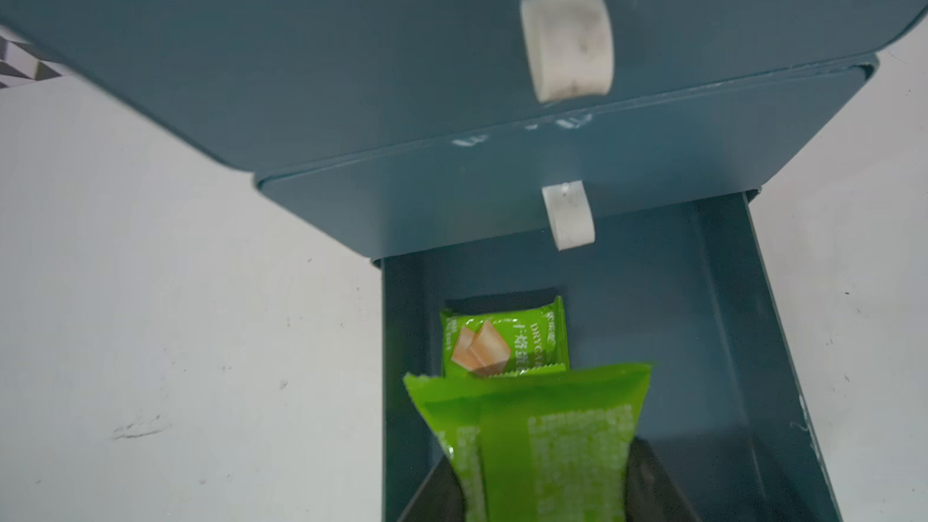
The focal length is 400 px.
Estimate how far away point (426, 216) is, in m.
0.15
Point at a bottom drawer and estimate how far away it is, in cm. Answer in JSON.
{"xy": [667, 296], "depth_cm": 24.5}
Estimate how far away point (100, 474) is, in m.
0.24
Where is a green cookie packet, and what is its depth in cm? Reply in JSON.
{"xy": [501, 343], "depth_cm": 23.1}
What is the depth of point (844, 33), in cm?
9.8
